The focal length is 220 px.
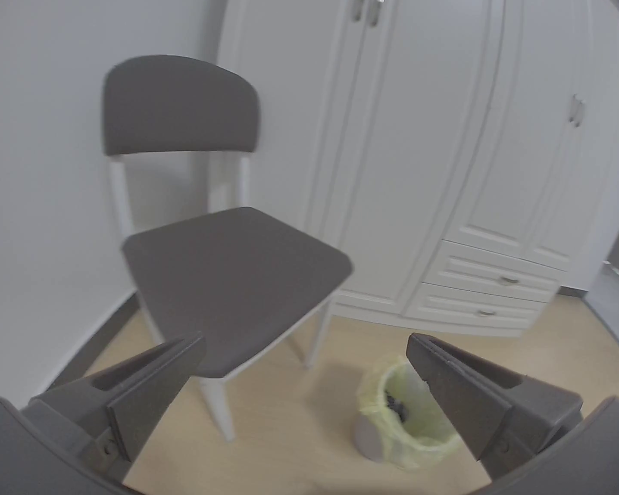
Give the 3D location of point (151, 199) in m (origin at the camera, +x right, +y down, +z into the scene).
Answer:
(-0.561, -0.161, 0.678)

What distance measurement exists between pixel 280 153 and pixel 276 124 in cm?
8.5

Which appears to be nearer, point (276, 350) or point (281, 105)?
point (281, 105)

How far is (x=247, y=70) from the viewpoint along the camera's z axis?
1.612 feet

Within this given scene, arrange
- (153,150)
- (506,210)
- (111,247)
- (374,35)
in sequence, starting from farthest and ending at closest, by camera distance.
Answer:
(506,210) > (111,247) > (374,35) > (153,150)

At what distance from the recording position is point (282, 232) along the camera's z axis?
0.535 metres

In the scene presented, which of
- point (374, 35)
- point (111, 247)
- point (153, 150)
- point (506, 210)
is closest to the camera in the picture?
point (153, 150)

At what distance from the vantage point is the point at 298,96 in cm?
52.0

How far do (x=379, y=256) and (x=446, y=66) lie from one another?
24.19 inches

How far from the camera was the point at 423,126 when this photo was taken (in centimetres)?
51.9

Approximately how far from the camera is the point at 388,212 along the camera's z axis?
659 millimetres

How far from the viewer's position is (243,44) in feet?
1.484

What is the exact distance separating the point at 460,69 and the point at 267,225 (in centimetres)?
68.3

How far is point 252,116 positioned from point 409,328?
3.301 ft

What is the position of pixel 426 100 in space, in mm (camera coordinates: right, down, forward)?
(319, -390, 482)

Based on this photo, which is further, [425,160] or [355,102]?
[425,160]

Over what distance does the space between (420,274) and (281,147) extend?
0.635 m

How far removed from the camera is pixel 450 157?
1.803 feet

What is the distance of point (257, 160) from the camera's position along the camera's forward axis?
62.4cm

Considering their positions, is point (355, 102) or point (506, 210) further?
point (506, 210)

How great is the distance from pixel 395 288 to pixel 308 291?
1.765 ft

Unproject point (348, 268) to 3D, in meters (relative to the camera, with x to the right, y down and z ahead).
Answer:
(0.083, 0.045, 0.469)

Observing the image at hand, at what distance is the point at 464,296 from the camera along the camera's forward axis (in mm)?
783
